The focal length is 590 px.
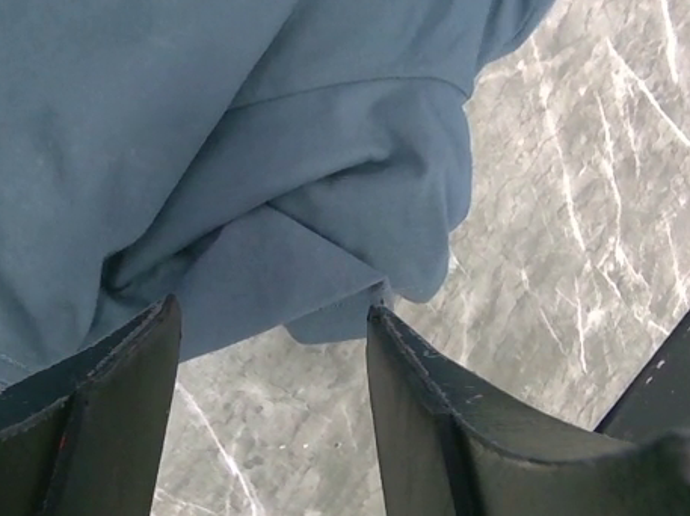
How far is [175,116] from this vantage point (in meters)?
0.217

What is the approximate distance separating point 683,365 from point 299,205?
0.248m

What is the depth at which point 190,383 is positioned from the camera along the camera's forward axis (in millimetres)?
237

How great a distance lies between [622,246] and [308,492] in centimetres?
19.9

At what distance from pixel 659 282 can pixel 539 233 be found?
0.086m

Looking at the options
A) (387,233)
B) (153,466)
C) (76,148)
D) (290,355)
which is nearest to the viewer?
(153,466)

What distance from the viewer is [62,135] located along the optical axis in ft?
0.665

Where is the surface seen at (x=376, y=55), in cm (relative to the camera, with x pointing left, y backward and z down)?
(-1.3, -24.4, -8.4)

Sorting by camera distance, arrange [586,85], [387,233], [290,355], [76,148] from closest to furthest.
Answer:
[76,148] → [387,233] → [290,355] → [586,85]

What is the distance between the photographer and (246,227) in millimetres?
220

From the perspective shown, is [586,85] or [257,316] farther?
[586,85]

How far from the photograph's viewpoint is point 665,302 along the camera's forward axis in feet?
1.091

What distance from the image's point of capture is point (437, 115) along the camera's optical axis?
24.8cm

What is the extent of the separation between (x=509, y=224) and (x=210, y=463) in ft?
0.567

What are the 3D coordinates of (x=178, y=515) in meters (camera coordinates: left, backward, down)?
(0.070, -0.244, 0.108)

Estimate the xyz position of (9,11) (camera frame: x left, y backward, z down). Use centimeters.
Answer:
(11.4, -19.0, -8.4)

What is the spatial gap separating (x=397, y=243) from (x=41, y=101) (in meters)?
0.141

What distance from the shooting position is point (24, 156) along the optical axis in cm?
19.9

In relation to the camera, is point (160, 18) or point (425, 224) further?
point (425, 224)

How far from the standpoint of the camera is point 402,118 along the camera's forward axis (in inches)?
9.57

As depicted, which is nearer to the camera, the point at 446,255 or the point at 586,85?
the point at 446,255

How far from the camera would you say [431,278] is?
0.787ft
